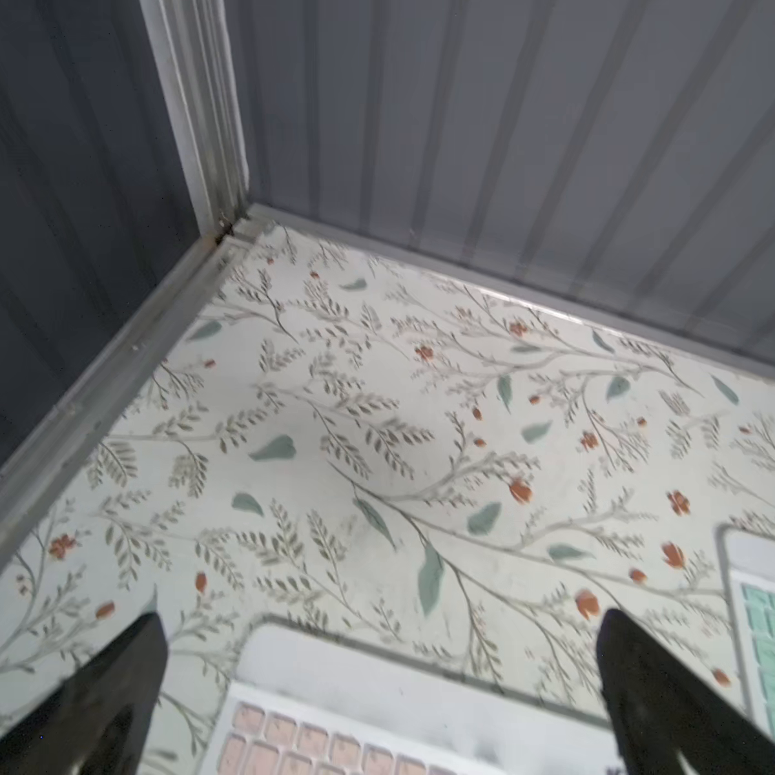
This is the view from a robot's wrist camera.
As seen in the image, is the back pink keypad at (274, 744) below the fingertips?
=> Yes
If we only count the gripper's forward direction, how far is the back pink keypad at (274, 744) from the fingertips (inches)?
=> 2.2 inches
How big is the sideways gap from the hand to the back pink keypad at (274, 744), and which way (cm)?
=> Left 5.2 centimeters
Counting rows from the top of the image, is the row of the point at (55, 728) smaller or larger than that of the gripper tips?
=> Larger
